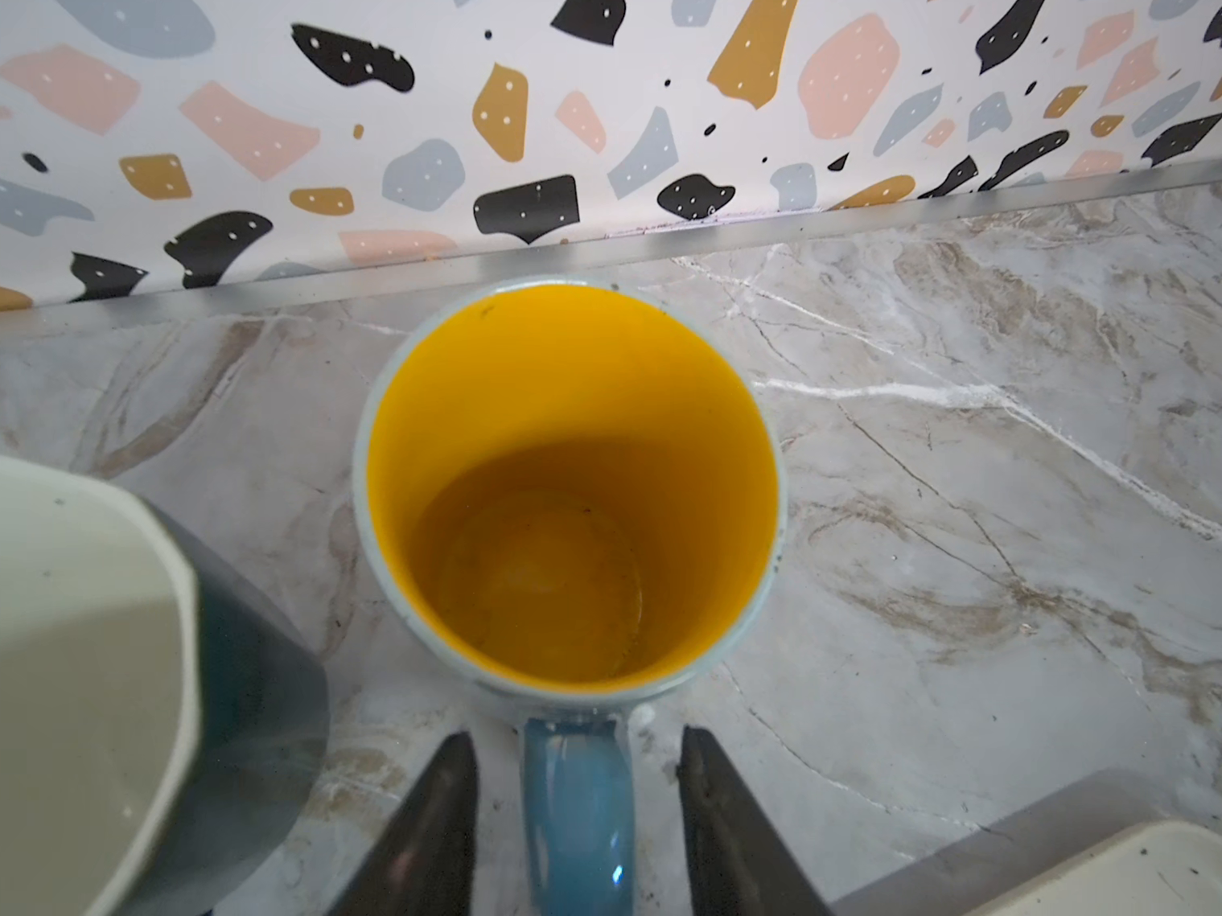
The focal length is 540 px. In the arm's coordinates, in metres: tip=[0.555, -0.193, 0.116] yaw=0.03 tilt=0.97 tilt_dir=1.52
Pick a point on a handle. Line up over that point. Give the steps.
Handle: pixel (579, 800)
Where the gripper would land: (578, 771)
Offset right in the picture: about 0.000 m
Offset up in the picture: about -0.004 m
Picture right, in the arm's axes = (cos(yaw), sin(yaw)) = (cos(0.03), sin(0.03)) = (1.000, 0.030)
Picture up, in the arm's axes = (-sin(yaw), cos(yaw)) = (-0.030, 1.000)
Move = offset right * picture right + offset up * picture up = 0.000 * (1.000, 0.030) + (-0.004) * (-0.030, 1.000) = (0.000, -0.004) m
Target = tip + move = (0.555, -0.193) + (0.000, -0.004) = (0.555, -0.197) m
Length of the move = sqrt(0.000^2 + (-0.004)^2) = 0.004 m
Lined up already (within 0.02 m)? 0.004 < 0.02, so yes
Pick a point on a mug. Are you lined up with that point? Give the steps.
Mug: pixel (59, 592)
Where the gripper would land: (578, 771)
Offset right in the picture: about -0.108 m
Offset up in the picture: about 0.032 m
Picture right, in the arm's axes = (cos(yaw), sin(yaw)) = (cos(0.03), sin(0.03)) = (1.000, 0.030)
Picture up, in the arm's axes = (-sin(yaw), cos(yaw)) = (-0.030, 1.000)
Move = offset right * picture right + offset up * picture up = -0.108 * (1.000, 0.030) + 0.032 * (-0.030, 1.000) = (-0.109, 0.029) m
Target = tip + move = (0.555, -0.193) + (-0.109, 0.029) = (0.446, -0.164) m
Length of the move = sqrt((-0.109)^2 + 0.029^2) = 0.113 m
Lined up (within 0.02 m)? 0.113 >= 0.02, so no
